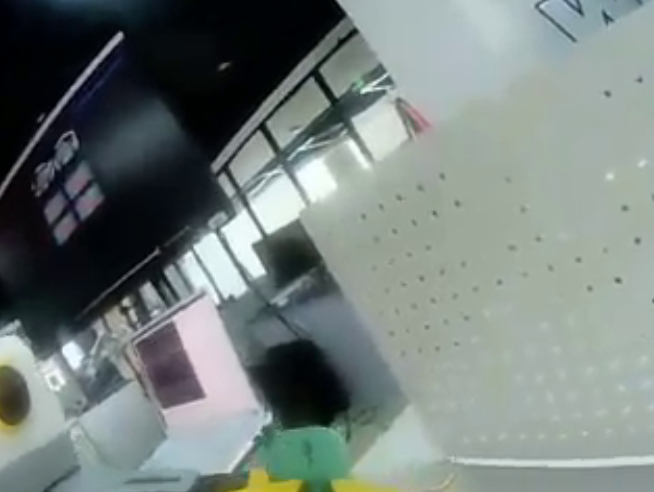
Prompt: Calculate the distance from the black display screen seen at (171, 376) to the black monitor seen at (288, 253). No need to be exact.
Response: approx 2213 mm

